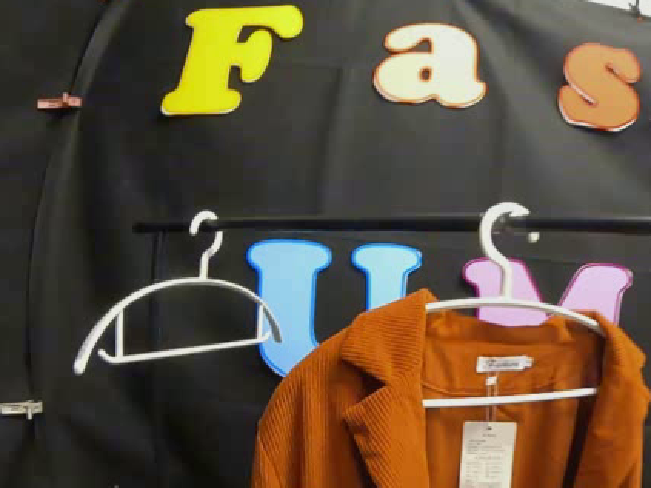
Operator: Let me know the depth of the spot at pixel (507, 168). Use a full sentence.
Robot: The camera's distance to the spot at pixel (507, 168) comes out to 95.6 cm.
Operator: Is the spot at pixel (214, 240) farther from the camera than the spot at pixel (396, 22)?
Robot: No.
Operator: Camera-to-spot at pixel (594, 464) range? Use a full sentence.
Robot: The range from the camera to the spot at pixel (594, 464) is 39.2 cm.
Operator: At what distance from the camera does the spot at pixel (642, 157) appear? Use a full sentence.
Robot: Seen from the camera, the spot at pixel (642, 157) lies at a depth of 90.4 cm.
